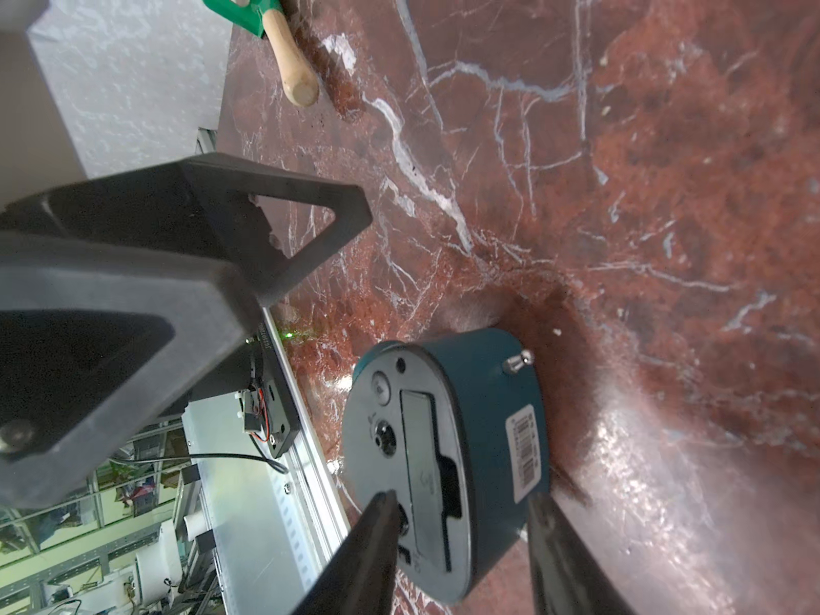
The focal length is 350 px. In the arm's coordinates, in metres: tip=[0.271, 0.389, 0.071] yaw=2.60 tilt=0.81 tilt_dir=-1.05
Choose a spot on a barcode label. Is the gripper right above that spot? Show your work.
Barcode label: at (520, 424)
Where the gripper would land: (565, 430)
Offset right in the picture: about -0.008 m
Offset up in the picture: about 0.007 m
Picture right, in the arm's axes = (cos(yaw), sin(yaw)) = (cos(2.60), sin(2.60)) = (-0.857, 0.516)
Picture up, in the arm's axes = (-sin(yaw), cos(yaw)) = (-0.516, -0.857)
Move = offset right * picture right + offset up * picture up = -0.008 * (-0.857, 0.516) + 0.007 * (-0.516, -0.857) = (0.003, -0.010) m
Target = tip + move = (0.271, 0.389) + (0.003, -0.010) = (0.274, 0.379) m
Length of the move = sqrt(0.003^2 + (-0.010)^2) = 0.010 m
Lined up (within 0.02 m)? 0.010 < 0.02, so yes
